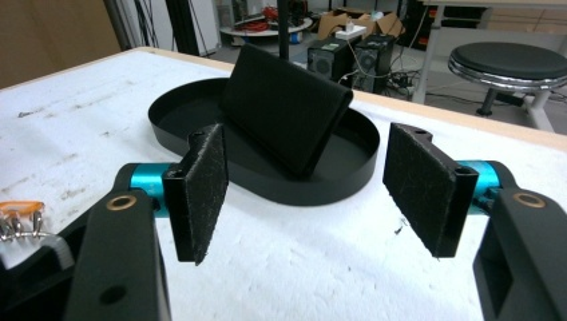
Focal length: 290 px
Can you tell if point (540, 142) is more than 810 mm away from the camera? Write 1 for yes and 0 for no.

0

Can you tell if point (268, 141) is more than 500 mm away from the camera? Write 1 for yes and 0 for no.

0

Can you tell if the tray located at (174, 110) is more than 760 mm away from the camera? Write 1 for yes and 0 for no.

0

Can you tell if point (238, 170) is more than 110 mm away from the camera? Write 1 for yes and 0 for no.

1

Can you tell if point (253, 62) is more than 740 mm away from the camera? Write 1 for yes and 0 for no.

0

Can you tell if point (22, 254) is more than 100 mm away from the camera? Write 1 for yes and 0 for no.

1

